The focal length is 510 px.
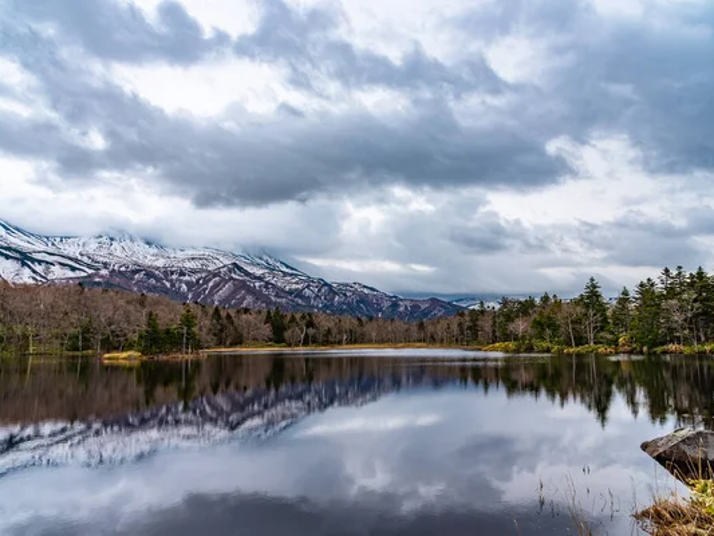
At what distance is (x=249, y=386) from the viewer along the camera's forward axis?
53.1 meters

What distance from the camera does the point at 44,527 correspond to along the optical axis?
602 inches

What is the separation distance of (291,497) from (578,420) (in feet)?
68.8

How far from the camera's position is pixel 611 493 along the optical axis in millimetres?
17672

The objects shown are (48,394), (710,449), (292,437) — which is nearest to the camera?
(710,449)

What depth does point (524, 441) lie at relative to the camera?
2626cm

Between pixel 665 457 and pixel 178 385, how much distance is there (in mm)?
46650

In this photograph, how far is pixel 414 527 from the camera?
14991 millimetres

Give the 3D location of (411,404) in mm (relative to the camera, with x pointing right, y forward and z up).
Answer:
(4313, 40242, -10750)

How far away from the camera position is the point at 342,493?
18408 millimetres

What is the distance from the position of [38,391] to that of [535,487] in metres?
46.3

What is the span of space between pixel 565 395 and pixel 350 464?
1040 inches

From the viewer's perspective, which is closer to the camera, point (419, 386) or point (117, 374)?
point (419, 386)

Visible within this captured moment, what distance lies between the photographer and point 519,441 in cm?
2627

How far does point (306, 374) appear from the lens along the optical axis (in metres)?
67.8

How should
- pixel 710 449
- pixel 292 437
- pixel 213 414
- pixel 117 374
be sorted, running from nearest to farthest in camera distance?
1. pixel 710 449
2. pixel 292 437
3. pixel 213 414
4. pixel 117 374

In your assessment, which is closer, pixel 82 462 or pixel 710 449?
pixel 710 449

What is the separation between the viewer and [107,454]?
79.7 ft

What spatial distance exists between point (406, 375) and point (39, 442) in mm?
44168

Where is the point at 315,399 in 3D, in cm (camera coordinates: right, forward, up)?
(-356, 4343, -1130)

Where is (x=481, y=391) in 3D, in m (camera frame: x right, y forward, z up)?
(11.33, 46.63, -11.33)

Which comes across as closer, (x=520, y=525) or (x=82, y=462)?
(x=520, y=525)

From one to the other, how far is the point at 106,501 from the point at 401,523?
10.4 metres
